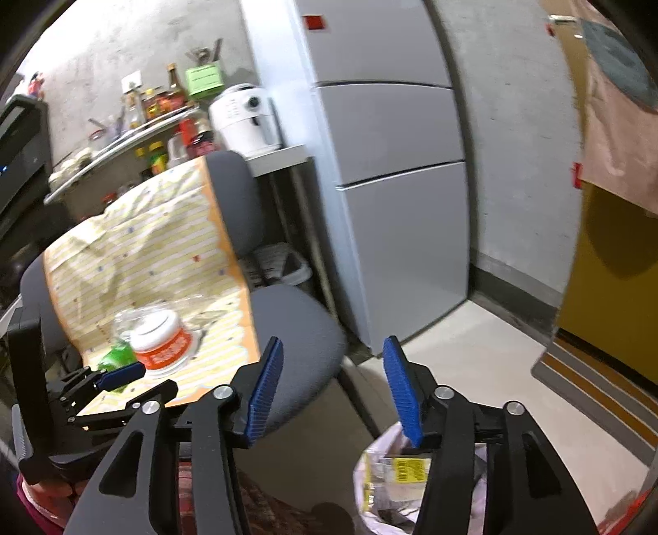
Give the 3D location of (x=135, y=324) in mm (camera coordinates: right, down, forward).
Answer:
(-365, 80, 364)

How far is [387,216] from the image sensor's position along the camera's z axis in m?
0.663

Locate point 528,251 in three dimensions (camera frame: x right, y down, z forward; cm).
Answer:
(70.7, -10.5, 70.6)

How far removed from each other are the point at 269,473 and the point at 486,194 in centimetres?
117.9

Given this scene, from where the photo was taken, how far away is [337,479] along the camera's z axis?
52.1 cm

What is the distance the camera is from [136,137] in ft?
2.007

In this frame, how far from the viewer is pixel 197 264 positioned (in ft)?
1.735

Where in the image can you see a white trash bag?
[383, 486]

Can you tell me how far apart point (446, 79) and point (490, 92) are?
0.157m

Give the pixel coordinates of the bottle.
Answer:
[115,356]

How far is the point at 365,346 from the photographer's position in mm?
945

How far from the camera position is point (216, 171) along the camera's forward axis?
513mm

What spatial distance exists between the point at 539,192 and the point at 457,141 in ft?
1.066

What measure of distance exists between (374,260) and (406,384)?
63.1 centimetres

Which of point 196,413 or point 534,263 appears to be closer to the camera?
point 196,413

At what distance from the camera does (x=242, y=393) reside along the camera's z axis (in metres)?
0.078

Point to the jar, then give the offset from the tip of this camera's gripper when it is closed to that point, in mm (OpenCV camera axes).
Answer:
[163, 344], offset (-284, 70, 221)

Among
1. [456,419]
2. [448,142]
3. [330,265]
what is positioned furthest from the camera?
[330,265]

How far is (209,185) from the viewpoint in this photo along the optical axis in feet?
1.671

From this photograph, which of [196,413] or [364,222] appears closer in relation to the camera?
[196,413]
